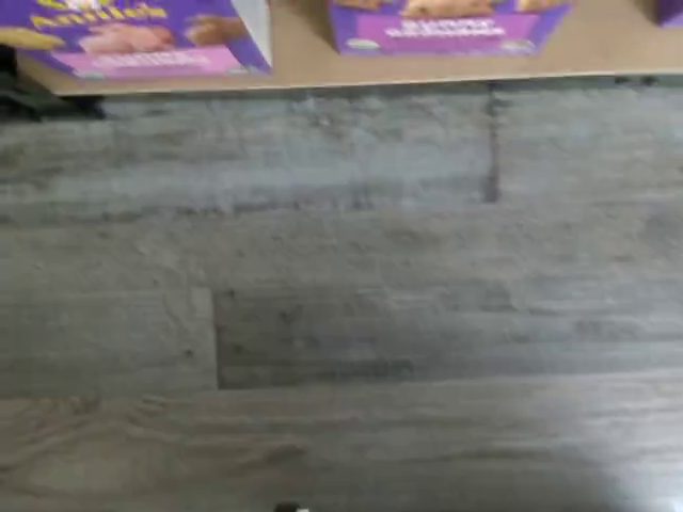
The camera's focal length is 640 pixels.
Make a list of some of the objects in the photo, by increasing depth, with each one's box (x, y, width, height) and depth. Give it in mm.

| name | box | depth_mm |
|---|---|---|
| purple snack box | [0, 0, 271, 79] | 354 |
| purple snack box | [330, 0, 241, 55] | 401 |
| wooden shelf | [20, 0, 663, 95] | 453 |

